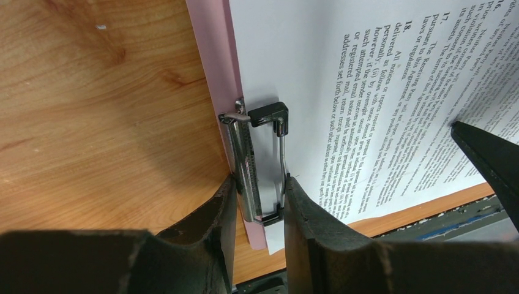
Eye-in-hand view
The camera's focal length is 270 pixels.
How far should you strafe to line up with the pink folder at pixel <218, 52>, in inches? Left 0.6in.
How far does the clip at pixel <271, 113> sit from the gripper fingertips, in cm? 5.3cm.
